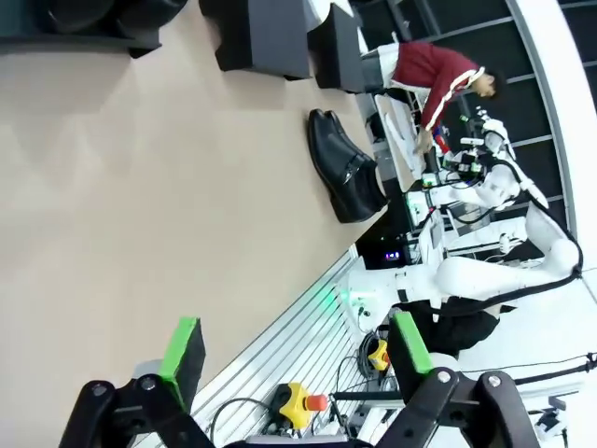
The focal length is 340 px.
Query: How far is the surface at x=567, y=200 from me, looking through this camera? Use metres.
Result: The distance from the camera to the surface at x=567, y=200 is 3.414 metres.
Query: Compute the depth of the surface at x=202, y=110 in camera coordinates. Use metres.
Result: The depth of the surface at x=202, y=110 is 0.458 metres.
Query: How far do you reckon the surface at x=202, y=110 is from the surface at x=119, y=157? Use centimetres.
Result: Going straight from the surface at x=202, y=110 to the surface at x=119, y=157 covers 16.8 centimetres.
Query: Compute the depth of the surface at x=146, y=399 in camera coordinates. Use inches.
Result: The z-distance from the camera to the surface at x=146, y=399 is 3.5 inches.
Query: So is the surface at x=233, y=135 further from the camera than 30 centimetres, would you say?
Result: yes
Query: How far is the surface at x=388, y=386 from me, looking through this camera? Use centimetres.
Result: The depth of the surface at x=388, y=386 is 107.5 centimetres.
